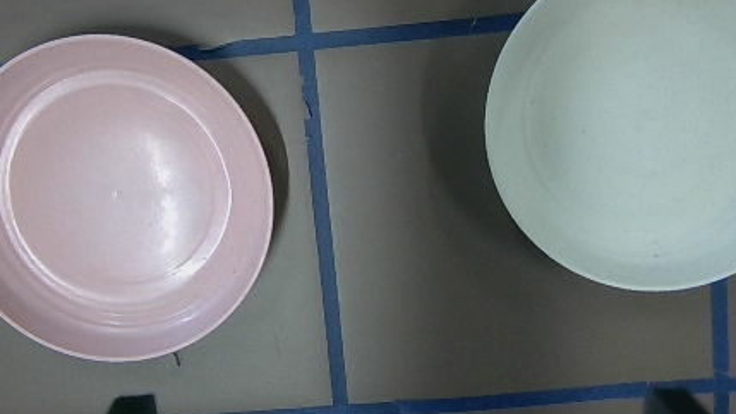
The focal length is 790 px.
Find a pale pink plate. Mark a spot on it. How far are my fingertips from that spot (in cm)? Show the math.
Where the fingertips would meet: pixel (395, 408), depth: about 16.0 cm
Pale pink plate: pixel (110, 188), depth: about 50.6 cm
Forward = object depth - fingertip depth = 50.6 - 16.0 = 34.6 cm
Right of the fingertips: about -15.6 cm
Down from the fingertips: about -1.4 cm
Straight-line distance = sqrt(forward^2 + right^2 + down^2) = sqrt(34.6^2 + (-15.6)^2 + (-1.4)^2) = 38.0 cm
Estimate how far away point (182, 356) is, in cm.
52.5
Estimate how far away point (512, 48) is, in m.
0.464
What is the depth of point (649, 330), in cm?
51.3
